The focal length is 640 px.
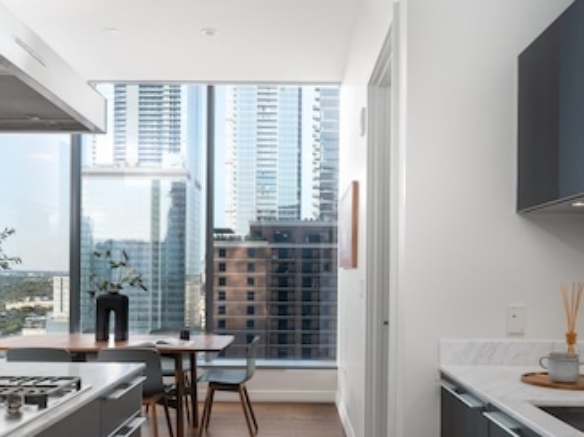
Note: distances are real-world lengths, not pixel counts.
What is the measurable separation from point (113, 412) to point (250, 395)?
12.9 feet

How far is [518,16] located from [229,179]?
13.7 ft

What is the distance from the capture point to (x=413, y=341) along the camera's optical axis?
7.60 ft

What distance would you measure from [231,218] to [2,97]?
4425 mm

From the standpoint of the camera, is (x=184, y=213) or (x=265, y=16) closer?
(x=265, y=16)

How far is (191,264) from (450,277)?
13.9 ft

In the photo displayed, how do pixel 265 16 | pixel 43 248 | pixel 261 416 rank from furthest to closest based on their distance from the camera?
pixel 43 248 → pixel 261 416 → pixel 265 16

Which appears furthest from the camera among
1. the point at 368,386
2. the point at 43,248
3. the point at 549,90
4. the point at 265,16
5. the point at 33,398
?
the point at 43,248

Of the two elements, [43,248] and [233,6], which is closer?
[233,6]

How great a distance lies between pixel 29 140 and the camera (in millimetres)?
6181

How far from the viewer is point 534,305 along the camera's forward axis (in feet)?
7.68

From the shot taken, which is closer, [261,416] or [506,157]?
[506,157]

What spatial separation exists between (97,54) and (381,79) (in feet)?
8.72

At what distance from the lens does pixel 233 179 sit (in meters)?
6.37

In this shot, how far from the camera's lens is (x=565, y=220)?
236 cm

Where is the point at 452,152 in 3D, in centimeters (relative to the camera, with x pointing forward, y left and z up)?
(240, -59, 24)

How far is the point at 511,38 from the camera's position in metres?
2.46

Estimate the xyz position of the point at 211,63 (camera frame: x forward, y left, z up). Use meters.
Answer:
(5.37, 0.65, 1.25)

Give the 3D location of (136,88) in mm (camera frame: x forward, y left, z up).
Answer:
(6390, 1507, 1248)

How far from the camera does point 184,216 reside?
6.31 metres

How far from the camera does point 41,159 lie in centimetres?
624

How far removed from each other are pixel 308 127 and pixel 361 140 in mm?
2319

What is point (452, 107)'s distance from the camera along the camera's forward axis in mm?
2419
